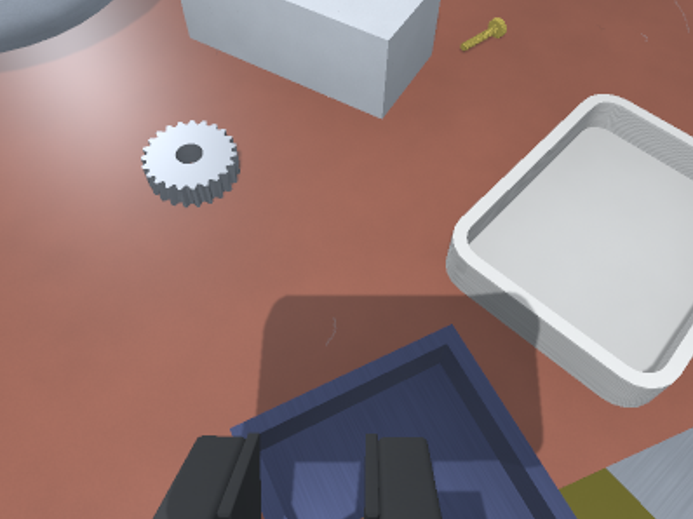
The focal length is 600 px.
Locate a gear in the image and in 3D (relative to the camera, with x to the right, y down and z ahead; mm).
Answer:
[195, 176], at (-58, -32, 236)

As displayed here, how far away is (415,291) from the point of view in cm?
22.3

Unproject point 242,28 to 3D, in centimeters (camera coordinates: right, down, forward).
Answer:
(-4.6, -10.4, 27.3)

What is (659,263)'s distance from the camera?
22.6cm

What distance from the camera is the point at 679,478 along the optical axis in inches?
7.38

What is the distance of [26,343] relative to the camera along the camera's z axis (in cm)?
21.1

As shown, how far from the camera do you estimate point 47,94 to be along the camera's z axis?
27.5 cm

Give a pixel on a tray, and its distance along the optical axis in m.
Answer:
(484, 502), 0.181 m

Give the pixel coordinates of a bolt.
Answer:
(491,32)

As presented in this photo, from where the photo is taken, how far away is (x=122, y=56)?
29.0cm

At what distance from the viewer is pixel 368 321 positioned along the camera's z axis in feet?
0.709

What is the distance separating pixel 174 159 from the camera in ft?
0.790

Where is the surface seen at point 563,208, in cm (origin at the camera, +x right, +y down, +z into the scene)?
(8.9, -2.1, 24.0)

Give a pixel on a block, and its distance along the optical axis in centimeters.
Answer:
(309, 6), 24.5 centimeters
